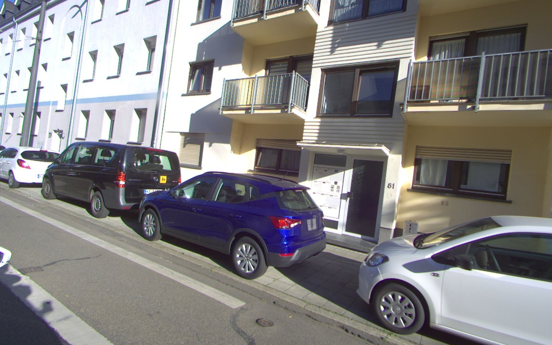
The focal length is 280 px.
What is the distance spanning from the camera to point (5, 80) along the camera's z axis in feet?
76.0

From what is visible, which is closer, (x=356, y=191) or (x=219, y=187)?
(x=219, y=187)

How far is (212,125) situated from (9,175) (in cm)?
759

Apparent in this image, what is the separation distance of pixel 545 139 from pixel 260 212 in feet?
20.8

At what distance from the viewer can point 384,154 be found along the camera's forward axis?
6895mm

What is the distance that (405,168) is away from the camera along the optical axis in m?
7.43

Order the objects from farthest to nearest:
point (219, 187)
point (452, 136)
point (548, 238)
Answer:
point (452, 136) > point (219, 187) > point (548, 238)

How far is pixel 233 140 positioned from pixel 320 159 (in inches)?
128

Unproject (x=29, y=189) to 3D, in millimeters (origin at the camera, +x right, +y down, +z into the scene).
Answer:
(-9133, 321, 10455)

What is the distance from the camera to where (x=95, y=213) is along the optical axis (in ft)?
23.6

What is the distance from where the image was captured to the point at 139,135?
43.0 ft

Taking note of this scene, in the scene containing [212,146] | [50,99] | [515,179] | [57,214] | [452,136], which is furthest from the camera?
[50,99]

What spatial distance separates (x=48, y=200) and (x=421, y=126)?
11085 millimetres

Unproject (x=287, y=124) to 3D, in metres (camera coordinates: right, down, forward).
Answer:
(0.35, -1.77, 9.38)

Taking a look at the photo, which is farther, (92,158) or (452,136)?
(92,158)

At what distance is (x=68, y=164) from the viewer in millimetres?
8125

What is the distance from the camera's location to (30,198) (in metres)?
8.80

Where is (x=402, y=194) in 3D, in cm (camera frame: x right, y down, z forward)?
(326, 37, 740)

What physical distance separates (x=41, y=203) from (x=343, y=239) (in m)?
8.80

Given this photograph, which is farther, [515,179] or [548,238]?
[515,179]

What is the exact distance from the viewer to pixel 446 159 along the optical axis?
23.0ft

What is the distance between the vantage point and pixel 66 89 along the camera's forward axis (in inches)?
691

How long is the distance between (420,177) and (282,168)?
14.5 feet
